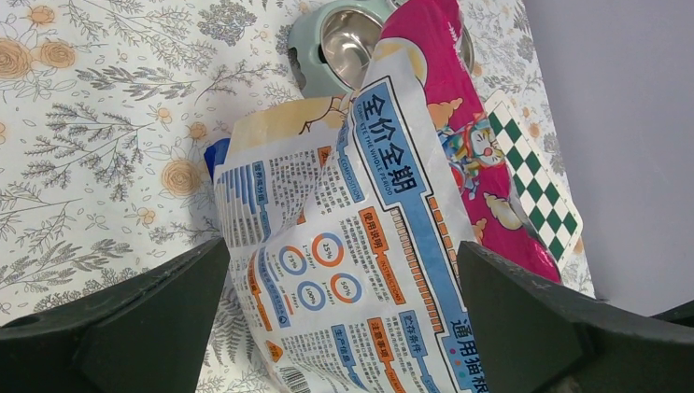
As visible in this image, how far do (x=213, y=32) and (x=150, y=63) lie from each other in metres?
0.084

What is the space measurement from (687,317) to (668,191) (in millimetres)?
615

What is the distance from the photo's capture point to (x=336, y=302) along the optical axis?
0.969 feet

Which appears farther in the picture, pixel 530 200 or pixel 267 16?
pixel 530 200

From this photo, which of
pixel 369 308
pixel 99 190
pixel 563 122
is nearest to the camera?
pixel 369 308

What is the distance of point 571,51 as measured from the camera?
79.8cm

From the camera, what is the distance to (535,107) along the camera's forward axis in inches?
31.06

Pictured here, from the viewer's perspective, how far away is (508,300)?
10.2 centimetres

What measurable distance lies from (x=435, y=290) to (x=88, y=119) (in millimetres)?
358

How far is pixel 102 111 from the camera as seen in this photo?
0.392 meters

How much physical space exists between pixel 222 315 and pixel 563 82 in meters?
0.785

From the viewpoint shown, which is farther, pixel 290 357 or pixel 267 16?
pixel 267 16

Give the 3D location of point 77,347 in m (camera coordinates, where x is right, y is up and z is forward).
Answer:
(-0.045, -0.025, 0.066)

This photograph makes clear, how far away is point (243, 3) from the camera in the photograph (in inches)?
19.41

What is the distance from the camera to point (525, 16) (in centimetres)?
82.8

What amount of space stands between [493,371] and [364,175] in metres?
0.172

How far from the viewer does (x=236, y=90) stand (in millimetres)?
470

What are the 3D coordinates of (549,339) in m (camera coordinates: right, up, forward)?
(0.041, -0.029, 0.082)

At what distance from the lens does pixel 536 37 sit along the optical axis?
847 mm

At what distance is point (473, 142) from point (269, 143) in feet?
0.556

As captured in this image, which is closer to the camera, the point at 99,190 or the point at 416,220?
the point at 416,220

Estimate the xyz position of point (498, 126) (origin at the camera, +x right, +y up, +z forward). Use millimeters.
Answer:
(269, 125, 714)

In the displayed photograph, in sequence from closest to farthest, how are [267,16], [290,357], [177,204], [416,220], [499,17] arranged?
[416,220], [290,357], [177,204], [267,16], [499,17]
